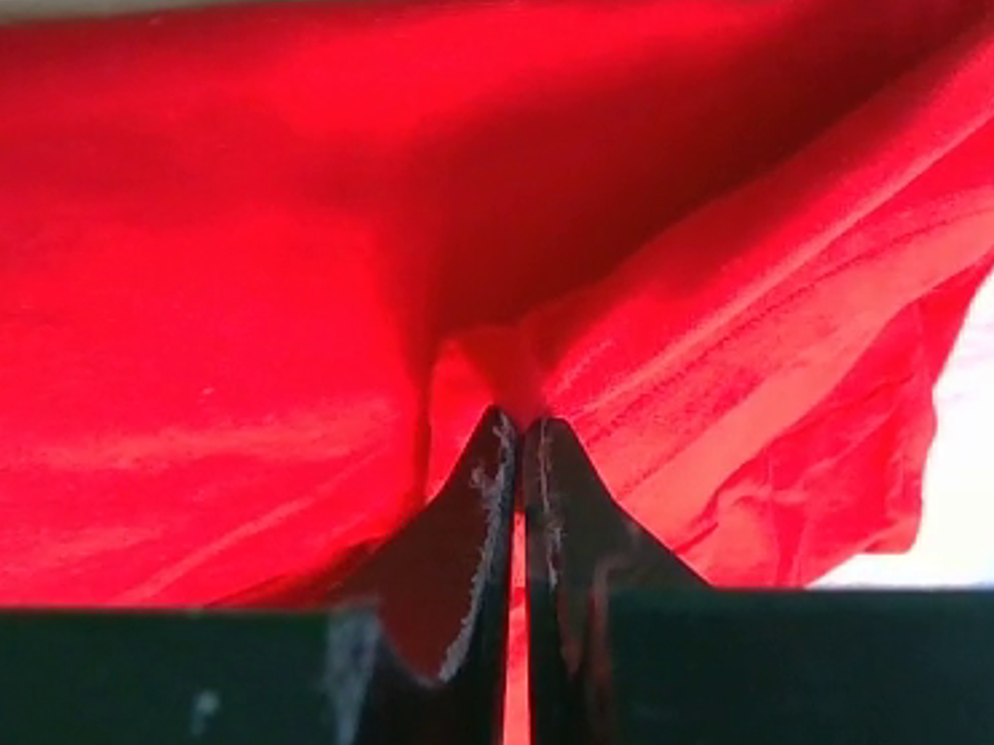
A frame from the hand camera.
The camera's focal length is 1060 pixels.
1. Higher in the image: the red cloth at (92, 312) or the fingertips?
the red cloth at (92, 312)
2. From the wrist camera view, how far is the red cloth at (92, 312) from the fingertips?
6.2 centimetres
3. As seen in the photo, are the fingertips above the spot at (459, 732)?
yes
